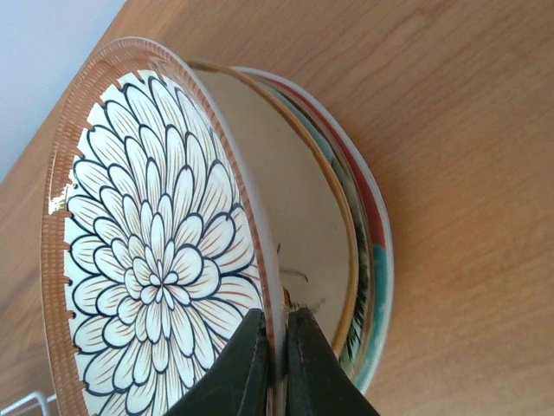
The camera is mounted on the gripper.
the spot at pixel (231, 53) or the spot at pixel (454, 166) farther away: the spot at pixel (231, 53)
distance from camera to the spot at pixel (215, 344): 14.5 centimeters
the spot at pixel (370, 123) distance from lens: 16.9 centimeters
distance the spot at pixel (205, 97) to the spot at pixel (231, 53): 13.7 centimeters
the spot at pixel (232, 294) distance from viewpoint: 14.1 centimeters
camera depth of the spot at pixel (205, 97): 10.0 centimeters
